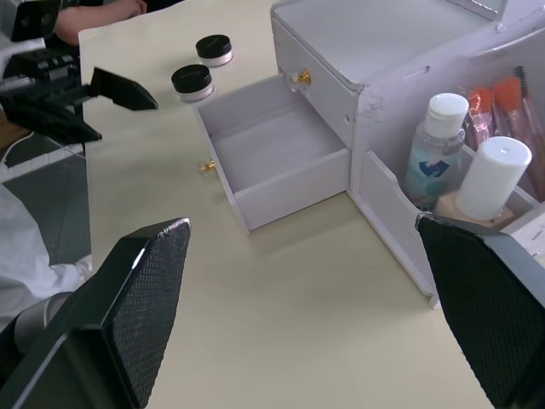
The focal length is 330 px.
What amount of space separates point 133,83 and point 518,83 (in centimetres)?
33.7

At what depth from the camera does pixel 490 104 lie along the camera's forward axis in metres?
0.268

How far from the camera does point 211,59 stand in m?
0.516

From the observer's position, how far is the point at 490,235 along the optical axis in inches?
2.94

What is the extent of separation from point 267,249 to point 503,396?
24.4 cm

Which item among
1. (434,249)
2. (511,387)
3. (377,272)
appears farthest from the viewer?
(377,272)

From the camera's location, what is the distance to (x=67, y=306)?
2.38 inches

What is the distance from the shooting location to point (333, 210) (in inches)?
12.60

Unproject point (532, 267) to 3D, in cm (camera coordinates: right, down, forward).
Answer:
(5.2, 1.3, 6.6)

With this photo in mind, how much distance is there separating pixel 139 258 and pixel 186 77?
17.68 inches

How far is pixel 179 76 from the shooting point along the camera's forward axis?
47.0 centimetres

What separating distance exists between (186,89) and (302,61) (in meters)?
0.213

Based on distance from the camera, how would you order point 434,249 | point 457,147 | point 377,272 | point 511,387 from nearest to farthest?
point 511,387 < point 434,249 < point 457,147 < point 377,272

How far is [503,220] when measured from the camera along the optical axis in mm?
200

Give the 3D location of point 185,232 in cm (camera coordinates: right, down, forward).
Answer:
(-2.6, 0.9, 10.0)

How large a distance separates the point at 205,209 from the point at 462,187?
0.233m

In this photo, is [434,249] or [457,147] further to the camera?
[457,147]

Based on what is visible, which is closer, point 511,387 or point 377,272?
point 511,387

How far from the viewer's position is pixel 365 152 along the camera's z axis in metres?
0.268

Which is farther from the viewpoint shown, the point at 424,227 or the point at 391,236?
the point at 391,236

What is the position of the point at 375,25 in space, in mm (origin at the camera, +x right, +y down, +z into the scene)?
(92, -157, 296)

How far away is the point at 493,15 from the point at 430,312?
227mm

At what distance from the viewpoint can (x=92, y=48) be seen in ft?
2.091
